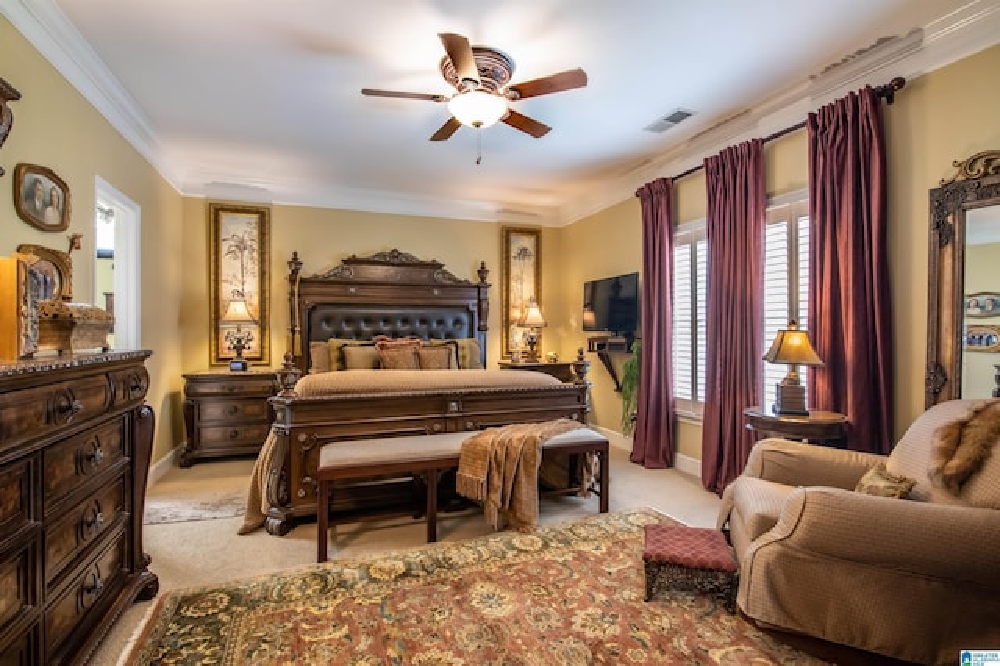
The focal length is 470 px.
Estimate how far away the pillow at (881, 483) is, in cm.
203.3
